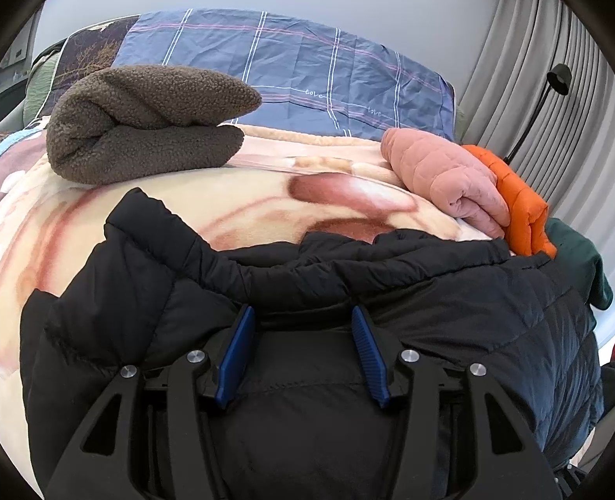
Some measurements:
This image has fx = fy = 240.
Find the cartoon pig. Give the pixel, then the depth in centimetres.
I can't spot any cartoon pig.

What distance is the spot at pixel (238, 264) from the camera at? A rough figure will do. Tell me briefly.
Its depth is about 12 cm.

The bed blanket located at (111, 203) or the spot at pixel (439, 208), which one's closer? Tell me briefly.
The bed blanket located at (111, 203) is closer.

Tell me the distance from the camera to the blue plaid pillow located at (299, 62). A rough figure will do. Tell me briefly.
Estimated at 68 cm.

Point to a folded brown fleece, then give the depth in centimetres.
(143, 120), 18 cm

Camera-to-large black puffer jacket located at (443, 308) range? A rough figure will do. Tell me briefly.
Somewhere near 12 cm.

